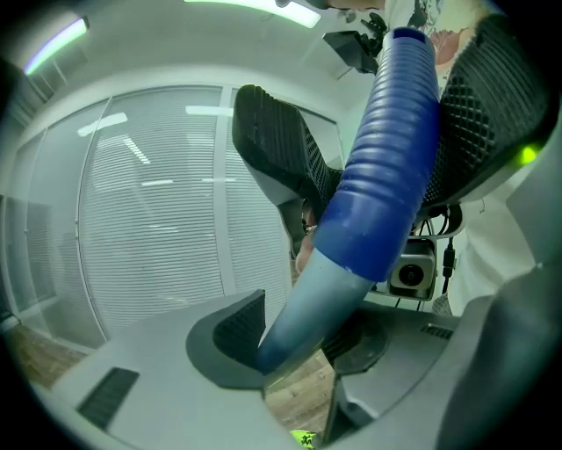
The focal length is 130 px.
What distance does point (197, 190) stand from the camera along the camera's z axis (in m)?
0.840

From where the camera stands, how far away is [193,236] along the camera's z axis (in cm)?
81.9

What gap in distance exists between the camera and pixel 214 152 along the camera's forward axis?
89.5 cm

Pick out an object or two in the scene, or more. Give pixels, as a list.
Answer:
- grey pole (303, 312)
- blue grip (386, 149)

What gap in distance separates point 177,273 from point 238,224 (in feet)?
1.879

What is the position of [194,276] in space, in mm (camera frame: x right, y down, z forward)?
(-644, 373, 800)

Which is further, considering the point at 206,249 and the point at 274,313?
the point at 274,313

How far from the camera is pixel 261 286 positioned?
101.7 centimetres

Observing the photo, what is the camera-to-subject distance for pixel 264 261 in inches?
41.08

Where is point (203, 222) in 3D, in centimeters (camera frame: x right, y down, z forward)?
(-58.0, -1.0, 85.3)

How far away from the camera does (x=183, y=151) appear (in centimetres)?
79.1

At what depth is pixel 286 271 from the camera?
44.30 inches

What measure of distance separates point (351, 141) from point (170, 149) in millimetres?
1921

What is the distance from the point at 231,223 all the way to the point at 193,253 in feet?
1.140

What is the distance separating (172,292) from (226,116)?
1.489 m

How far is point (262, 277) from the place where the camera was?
3.376 ft

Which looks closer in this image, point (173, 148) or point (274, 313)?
point (173, 148)

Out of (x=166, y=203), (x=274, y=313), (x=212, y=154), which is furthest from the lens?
(x=274, y=313)
